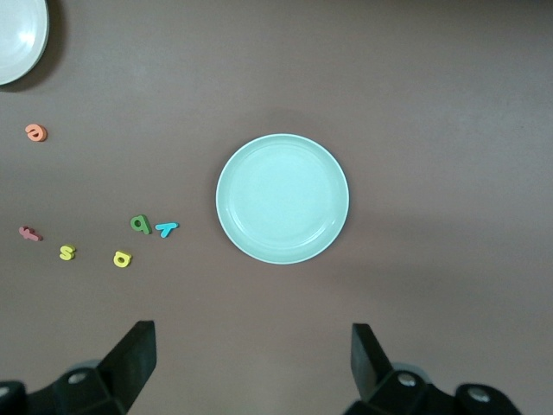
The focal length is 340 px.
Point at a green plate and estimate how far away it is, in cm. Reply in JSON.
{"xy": [282, 198], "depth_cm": 51.7}
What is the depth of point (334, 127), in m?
0.498
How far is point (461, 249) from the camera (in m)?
0.530
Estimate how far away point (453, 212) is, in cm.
51.8
